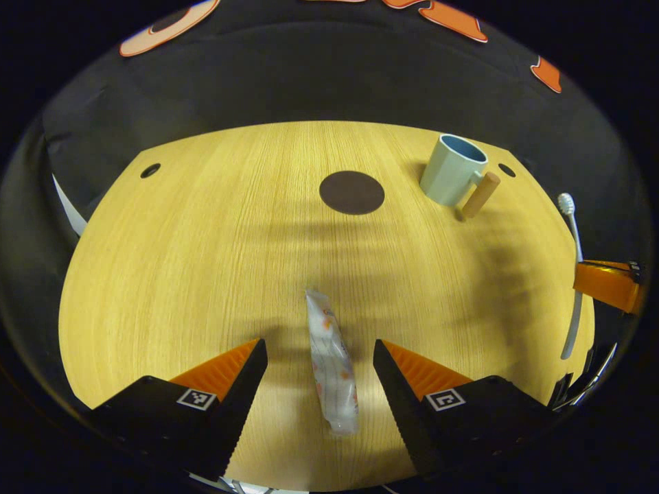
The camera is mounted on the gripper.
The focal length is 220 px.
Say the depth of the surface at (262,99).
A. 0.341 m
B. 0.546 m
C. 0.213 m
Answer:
A
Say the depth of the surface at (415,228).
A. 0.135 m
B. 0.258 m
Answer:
B
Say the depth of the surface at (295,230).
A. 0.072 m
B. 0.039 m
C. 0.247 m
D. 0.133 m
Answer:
C
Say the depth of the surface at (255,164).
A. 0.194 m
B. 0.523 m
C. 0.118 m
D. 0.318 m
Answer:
D
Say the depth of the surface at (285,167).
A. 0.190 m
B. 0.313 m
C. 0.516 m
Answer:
B
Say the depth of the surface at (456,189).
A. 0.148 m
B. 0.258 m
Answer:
B
